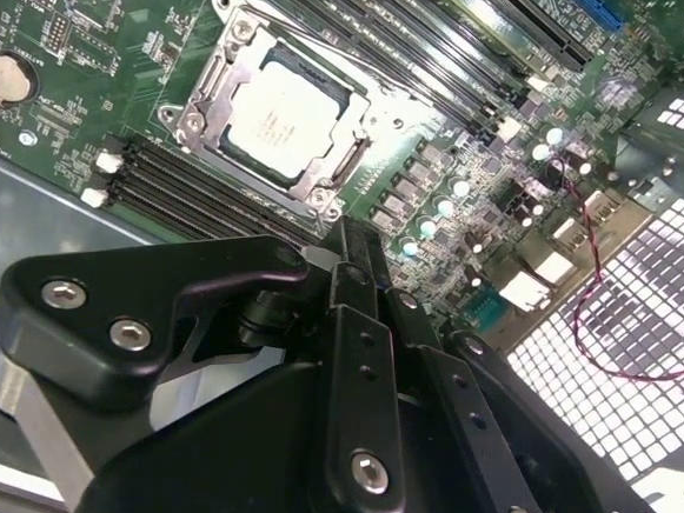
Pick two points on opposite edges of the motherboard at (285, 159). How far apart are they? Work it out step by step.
Actual size ≈ 31.0 cm
Edges: (8, 159), (615, 159)
Apparent size = 615 - 8 = 607 px
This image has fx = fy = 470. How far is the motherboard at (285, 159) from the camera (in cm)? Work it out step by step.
Distance from the camera = focal length * actual size / apparent size = 470 * 31.0 / 607 = 24.0 cm
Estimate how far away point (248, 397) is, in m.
0.076
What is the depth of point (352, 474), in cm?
6.2
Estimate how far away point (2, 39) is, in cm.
20.5
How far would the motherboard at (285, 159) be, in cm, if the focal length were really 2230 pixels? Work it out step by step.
Distance from the camera = focal length * actual size / apparent size = 2230 * 31.0 / 607 = 113.9 cm
